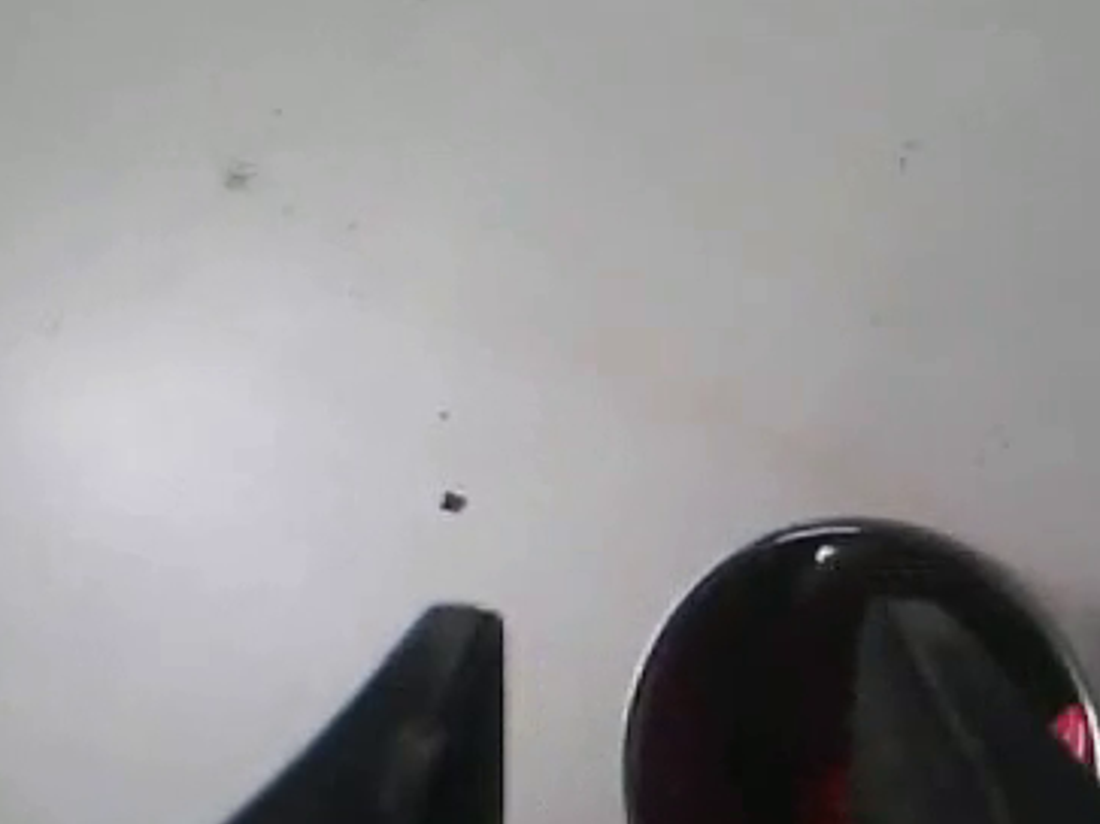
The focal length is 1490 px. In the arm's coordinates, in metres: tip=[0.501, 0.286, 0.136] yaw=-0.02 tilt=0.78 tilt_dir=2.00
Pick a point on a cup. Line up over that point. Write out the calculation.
Cup: pixel (740, 710)
Where the gripper would land: (1032, 777)
Offset right in the image ~ -0.033 m
Offset up in the image ~ 0.007 m
Image right, in the arm's axes = (cos(yaw), sin(yaw)) = (cos(-0.02), sin(-0.02)) = (1.000, -0.020)
Image up, in the arm's axes = (-sin(yaw), cos(yaw)) = (0.020, 1.000)
Move = offset right * image right + offset up * image up = -0.033 * (1.000, -0.020) + 0.007 * (0.020, 1.000) = (-0.033, 0.008) m
Goal = tip + move = (0.501, 0.286) + (-0.033, 0.008) = (0.468, 0.294) m
Distance to move = sqrt((-0.033)**2 + 0.008**2) = 0.034 m
Already lined up (within 0.02 m)? 0.034 >= 0.02, so no
